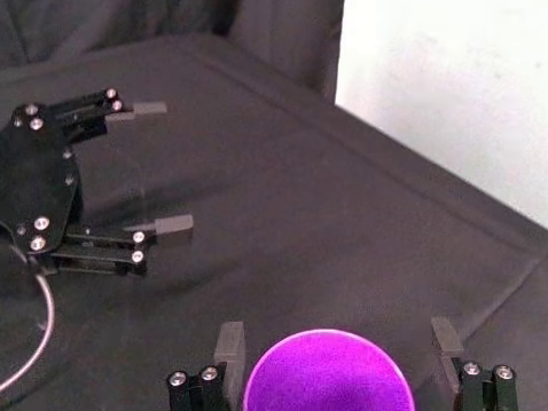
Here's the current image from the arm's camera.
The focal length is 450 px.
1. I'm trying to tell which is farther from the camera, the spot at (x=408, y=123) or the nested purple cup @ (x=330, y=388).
It's the spot at (x=408, y=123).
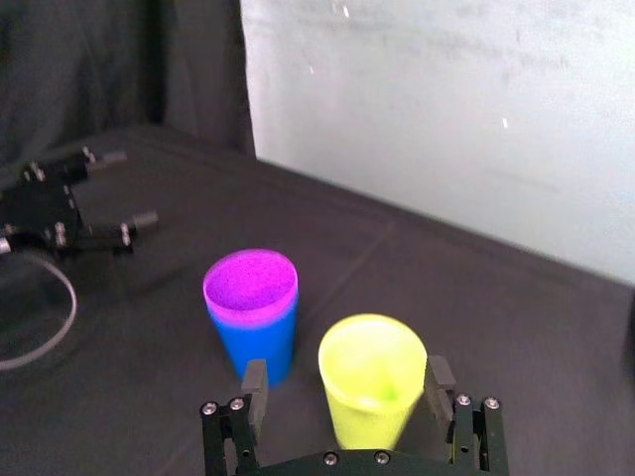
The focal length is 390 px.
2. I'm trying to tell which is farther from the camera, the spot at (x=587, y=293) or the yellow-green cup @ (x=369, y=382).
It's the spot at (x=587, y=293).
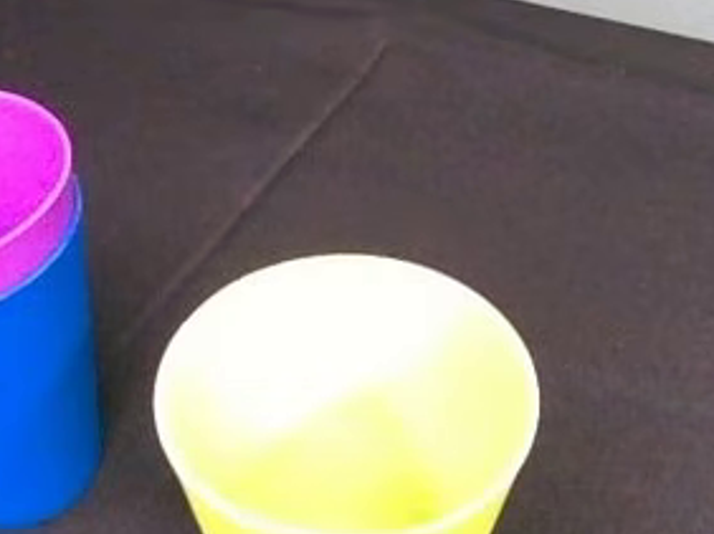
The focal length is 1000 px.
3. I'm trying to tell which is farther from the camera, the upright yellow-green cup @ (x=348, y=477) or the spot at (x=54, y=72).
It's the spot at (x=54, y=72).
